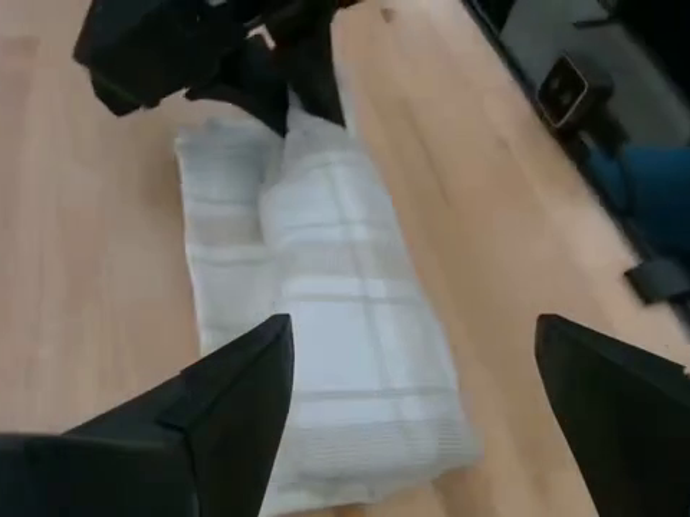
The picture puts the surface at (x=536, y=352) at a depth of 0.10 metres.
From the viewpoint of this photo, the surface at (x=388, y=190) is 0.31 metres away.
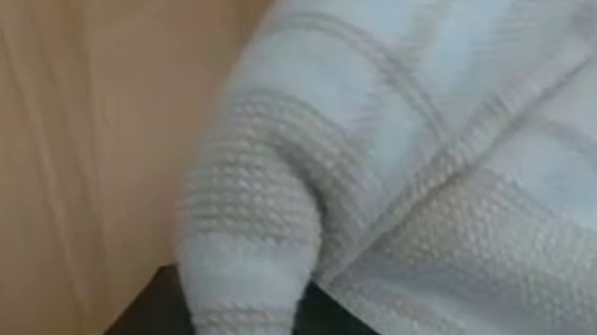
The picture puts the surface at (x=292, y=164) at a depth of 0.09 metres.
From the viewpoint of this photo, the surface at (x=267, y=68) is 0.09 metres away.
